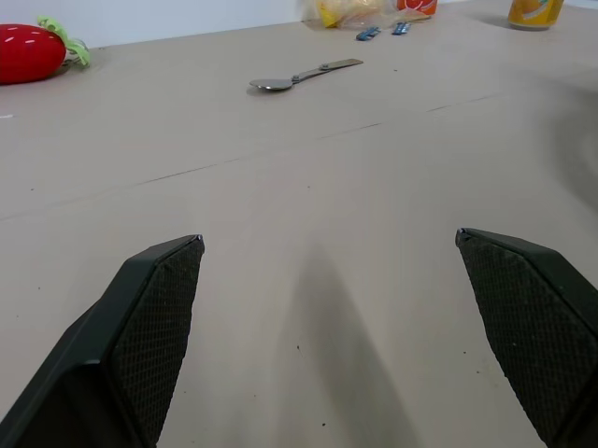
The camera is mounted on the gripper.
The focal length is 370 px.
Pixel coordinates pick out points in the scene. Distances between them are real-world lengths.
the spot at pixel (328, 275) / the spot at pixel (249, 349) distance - 1.8 inches
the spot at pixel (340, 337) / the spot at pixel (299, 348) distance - 0.6 inches
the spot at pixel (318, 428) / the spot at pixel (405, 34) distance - 20.6 inches
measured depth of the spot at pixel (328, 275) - 6.3 inches
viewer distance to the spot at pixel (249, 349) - 5.3 inches
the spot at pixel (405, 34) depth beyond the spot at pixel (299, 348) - 14.4 inches
